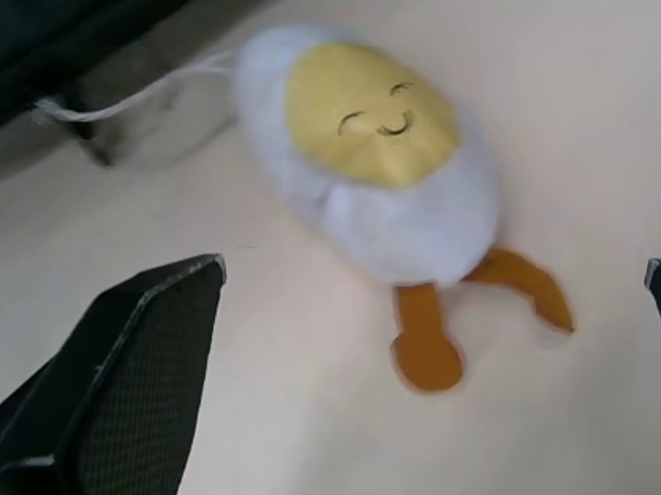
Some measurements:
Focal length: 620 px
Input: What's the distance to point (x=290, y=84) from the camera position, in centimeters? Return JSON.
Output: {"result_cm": 17.0}
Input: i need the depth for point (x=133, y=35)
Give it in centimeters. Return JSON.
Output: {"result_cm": 18.3}
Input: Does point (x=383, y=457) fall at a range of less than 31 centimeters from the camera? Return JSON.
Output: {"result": true}
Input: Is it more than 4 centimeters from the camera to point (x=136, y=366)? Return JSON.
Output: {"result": true}
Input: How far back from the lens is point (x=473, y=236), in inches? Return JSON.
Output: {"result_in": 6.7}
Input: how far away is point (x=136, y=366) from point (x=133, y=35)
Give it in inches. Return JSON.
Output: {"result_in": 5.5}
